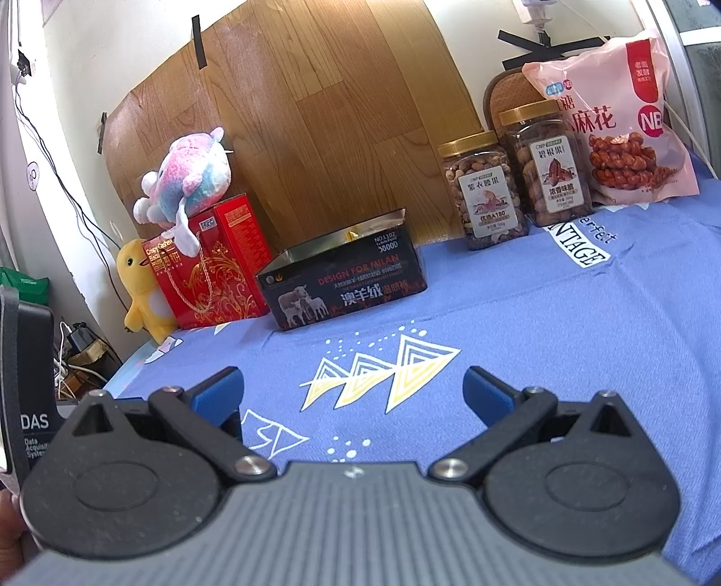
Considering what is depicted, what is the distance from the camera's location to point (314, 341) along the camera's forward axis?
369mm

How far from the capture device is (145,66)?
506 millimetres

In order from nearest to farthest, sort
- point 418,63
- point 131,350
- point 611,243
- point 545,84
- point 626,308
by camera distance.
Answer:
1. point 626,308
2. point 611,243
3. point 545,84
4. point 418,63
5. point 131,350

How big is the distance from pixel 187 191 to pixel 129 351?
0.531m

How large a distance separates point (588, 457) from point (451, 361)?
0.210 m

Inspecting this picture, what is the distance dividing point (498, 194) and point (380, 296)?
0.213m

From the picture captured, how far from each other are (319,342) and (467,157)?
308 millimetres

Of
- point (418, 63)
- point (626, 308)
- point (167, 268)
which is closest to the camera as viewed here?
point (626, 308)

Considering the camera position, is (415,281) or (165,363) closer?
(415,281)

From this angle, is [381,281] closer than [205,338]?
Yes

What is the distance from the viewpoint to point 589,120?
1.078 ft

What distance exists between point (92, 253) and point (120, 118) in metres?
0.361

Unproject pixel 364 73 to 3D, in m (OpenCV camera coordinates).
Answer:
(0.022, -0.341, 0.456)

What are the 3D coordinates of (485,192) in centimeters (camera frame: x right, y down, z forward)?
(18.0, -12.9, 41.3)

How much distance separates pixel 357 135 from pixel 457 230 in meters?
0.231

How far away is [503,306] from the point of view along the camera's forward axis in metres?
0.286

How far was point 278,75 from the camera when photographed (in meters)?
0.480

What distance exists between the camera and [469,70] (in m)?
0.427

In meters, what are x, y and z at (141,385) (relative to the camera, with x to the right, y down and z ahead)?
(-0.340, 0.158, 0.455)

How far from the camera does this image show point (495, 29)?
0.382 metres

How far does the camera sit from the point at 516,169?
16.25 inches

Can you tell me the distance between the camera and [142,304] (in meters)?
0.595
